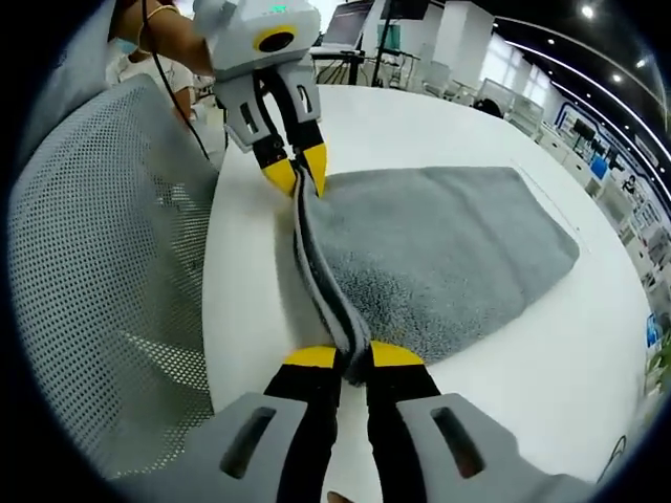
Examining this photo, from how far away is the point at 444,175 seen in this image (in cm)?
24.5

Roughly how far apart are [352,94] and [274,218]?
498mm

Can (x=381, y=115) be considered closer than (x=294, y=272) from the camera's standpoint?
No

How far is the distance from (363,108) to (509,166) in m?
0.34

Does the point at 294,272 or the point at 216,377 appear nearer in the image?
the point at 216,377

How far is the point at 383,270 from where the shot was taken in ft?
0.51

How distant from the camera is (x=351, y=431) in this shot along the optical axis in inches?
3.72

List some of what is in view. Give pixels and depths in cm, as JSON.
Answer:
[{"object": "table", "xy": [241, 305], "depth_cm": 13.5}]

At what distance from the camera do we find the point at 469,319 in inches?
5.44

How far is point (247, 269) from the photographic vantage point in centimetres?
15.3

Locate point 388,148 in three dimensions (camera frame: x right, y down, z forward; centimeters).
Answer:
(6.0, -13.8, 29.3)

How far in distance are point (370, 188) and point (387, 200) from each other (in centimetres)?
2.1

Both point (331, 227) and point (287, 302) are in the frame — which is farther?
point (331, 227)

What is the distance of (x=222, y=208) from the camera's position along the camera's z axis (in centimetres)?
18.7

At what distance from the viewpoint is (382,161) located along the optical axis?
26.5 cm

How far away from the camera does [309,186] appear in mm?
181

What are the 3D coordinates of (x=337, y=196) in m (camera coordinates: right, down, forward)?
(-0.008, -0.044, 0.197)

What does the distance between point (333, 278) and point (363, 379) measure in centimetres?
6.4
